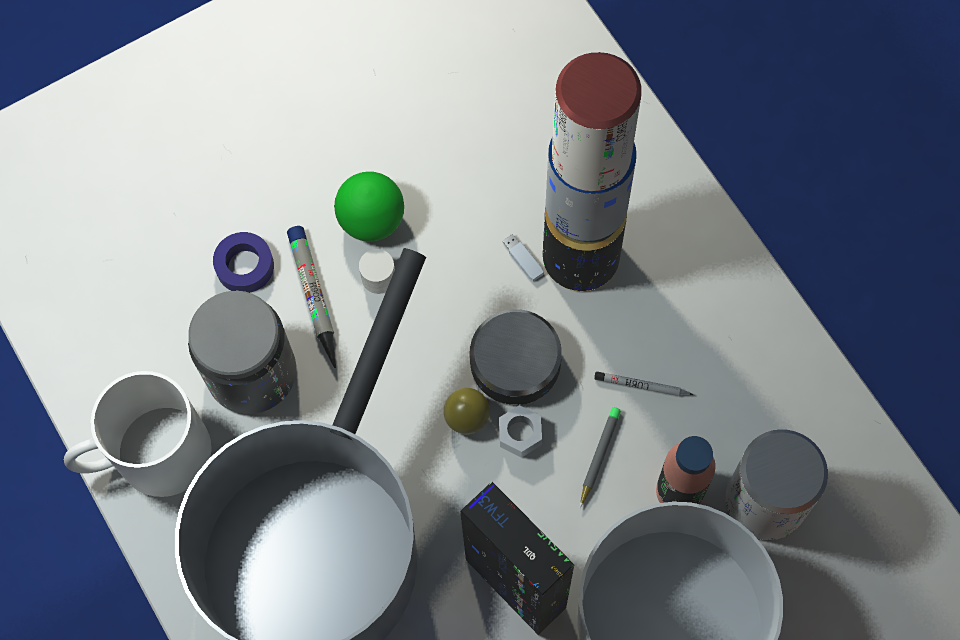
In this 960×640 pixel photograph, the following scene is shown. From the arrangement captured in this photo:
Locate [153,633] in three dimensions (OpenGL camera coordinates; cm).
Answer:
(-46.7, -44.8, -233.5)

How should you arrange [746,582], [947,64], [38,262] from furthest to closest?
[947,64] > [38,262] > [746,582]

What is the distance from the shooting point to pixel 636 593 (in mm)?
1454

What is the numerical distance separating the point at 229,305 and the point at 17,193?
0.307 meters

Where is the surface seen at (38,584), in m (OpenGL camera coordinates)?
(-0.639, -0.383, -2.362)

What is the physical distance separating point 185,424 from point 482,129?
16.17 inches

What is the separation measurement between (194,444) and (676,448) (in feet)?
1.385

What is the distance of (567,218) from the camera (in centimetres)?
141.9

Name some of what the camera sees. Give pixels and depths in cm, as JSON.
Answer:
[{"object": "mug", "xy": [146, 434], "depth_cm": 151.2}, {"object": "ball", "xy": [466, 411], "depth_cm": 147.6}]

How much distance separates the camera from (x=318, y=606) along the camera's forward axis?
1.455 m

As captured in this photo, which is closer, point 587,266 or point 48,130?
point 587,266

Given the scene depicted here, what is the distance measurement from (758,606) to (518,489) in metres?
0.238

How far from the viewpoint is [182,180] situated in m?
1.606

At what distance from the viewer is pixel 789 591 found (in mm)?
1457

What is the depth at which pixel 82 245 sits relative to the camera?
1583mm

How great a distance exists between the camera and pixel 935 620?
1446mm

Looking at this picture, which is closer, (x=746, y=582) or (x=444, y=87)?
(x=746, y=582)

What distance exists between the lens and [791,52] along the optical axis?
264.2 cm
